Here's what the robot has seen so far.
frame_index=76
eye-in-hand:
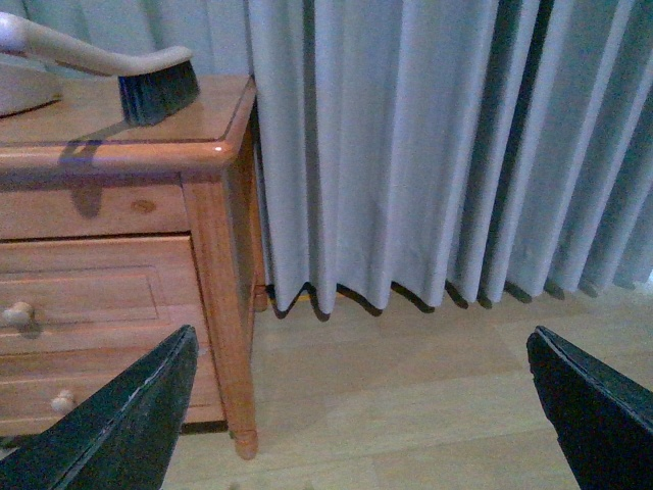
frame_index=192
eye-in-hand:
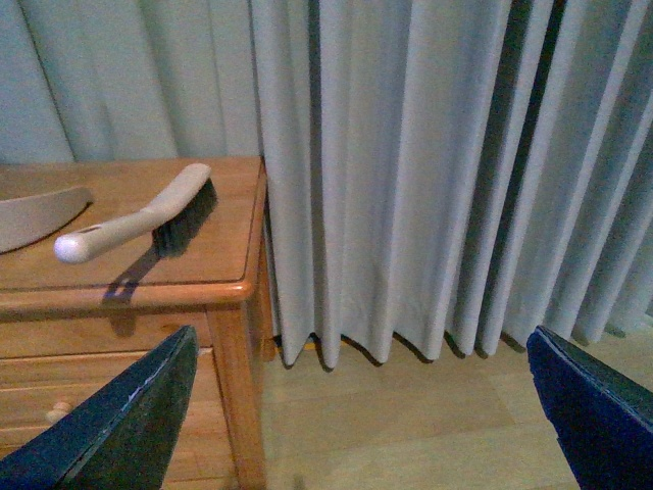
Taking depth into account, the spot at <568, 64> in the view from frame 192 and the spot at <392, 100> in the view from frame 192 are 28.4 cm apart.
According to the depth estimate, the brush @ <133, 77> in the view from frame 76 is 41.9 cm from the camera.
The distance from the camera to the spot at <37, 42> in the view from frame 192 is 61.6 cm.
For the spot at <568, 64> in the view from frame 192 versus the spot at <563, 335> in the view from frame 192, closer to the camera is the spot at <568, 64> in the view from frame 192.
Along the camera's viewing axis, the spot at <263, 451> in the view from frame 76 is 66.3 cm out.
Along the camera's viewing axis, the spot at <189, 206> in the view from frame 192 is 52.6 cm out.
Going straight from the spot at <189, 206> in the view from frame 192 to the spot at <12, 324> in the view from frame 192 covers 22.8 cm.
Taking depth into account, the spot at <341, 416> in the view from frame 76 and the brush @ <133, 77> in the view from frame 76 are 61.6 cm apart.
